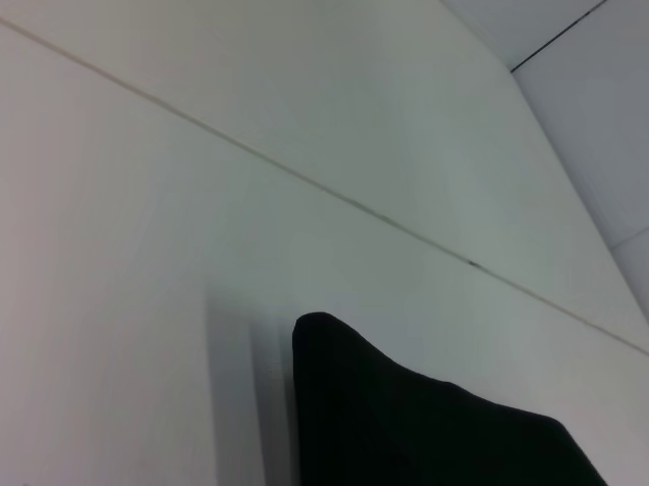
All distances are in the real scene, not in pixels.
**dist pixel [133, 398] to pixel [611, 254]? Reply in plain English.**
Close to 814mm.

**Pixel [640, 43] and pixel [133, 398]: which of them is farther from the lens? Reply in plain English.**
Pixel [640, 43] is further away.

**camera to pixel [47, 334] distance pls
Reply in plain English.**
It's about 190mm away.

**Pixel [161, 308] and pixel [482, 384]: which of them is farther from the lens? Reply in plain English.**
Probably pixel [482, 384].

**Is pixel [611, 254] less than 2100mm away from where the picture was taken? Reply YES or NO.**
YES

